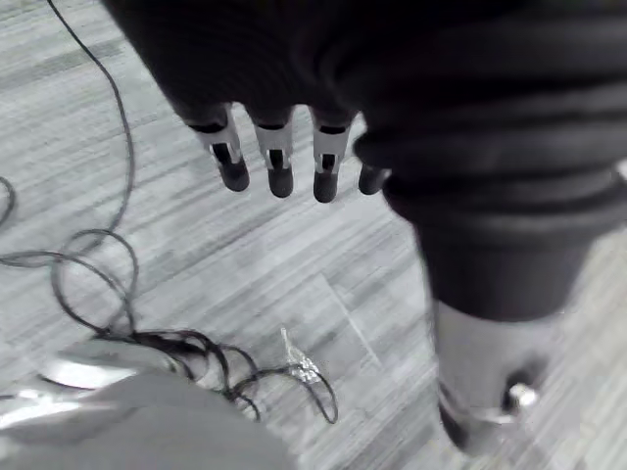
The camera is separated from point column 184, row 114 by 10.0cm.
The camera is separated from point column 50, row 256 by 44.7cm.
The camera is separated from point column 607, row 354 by 74.7cm.
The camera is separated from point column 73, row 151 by 47.5cm.
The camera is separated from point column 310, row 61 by 5.9cm.
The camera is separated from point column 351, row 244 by 59.5cm.
